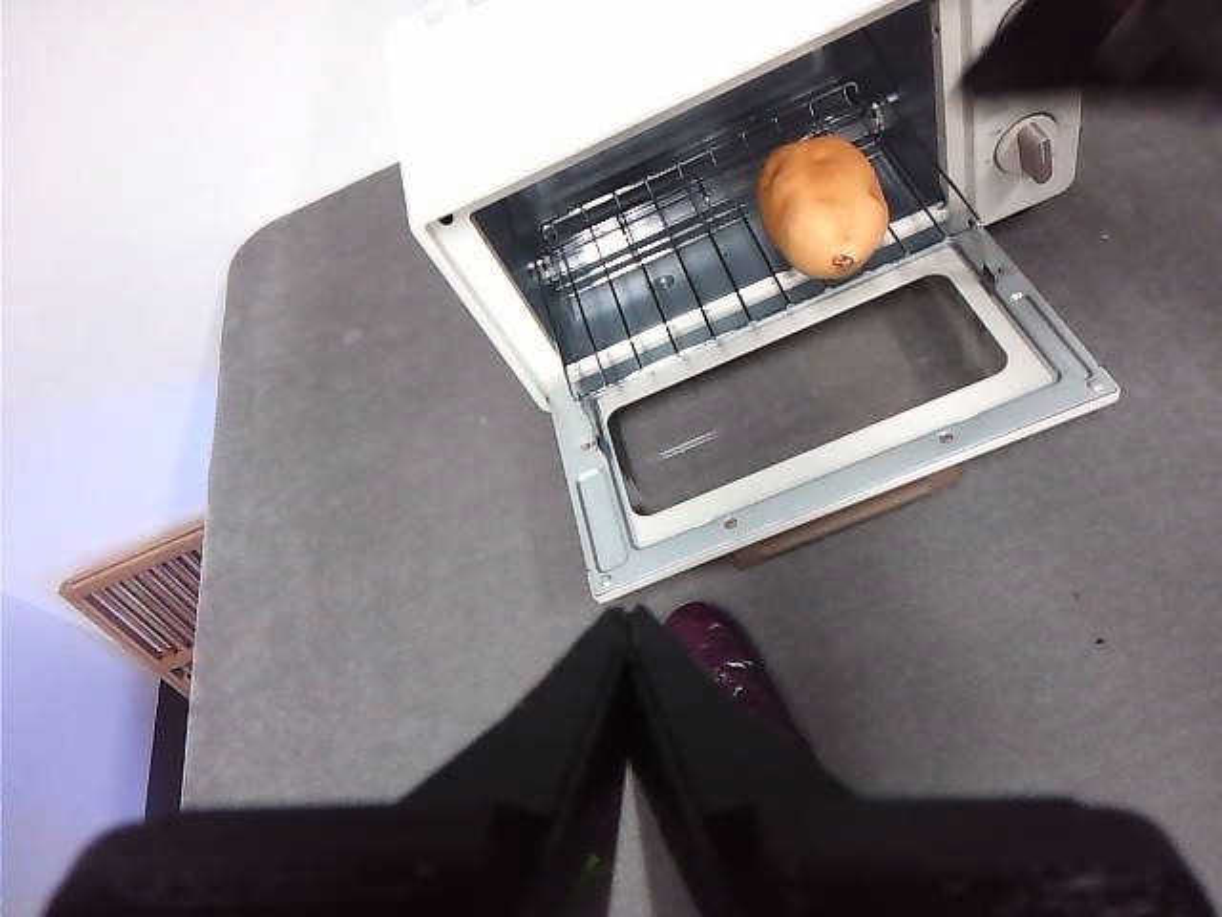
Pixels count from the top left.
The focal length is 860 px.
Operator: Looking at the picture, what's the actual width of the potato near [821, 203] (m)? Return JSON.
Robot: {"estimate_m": 0.068}
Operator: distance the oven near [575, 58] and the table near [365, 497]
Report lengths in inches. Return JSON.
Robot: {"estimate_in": 13.5}
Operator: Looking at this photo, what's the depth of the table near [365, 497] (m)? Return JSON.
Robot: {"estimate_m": 0.641}
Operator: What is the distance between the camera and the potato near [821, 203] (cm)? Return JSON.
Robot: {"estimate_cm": 48.1}
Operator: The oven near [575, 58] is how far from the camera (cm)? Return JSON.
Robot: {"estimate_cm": 46.7}
